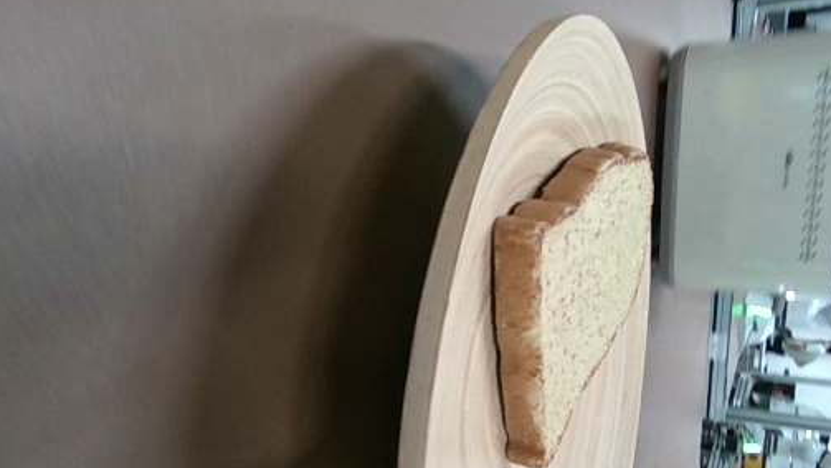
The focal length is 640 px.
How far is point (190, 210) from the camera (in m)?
0.15
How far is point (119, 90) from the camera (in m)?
0.13
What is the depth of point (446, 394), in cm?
19.7
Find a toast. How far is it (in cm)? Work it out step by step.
Location: (584, 281)
Edges: (571, 154), (571, 414)
Size in pixels = 414 - 154 = 260 px
Physical size ≈ 11.2 cm
Distance = focal length × physical size / size in pixels = 640 × 11.2 / 260 = 27.6 cm
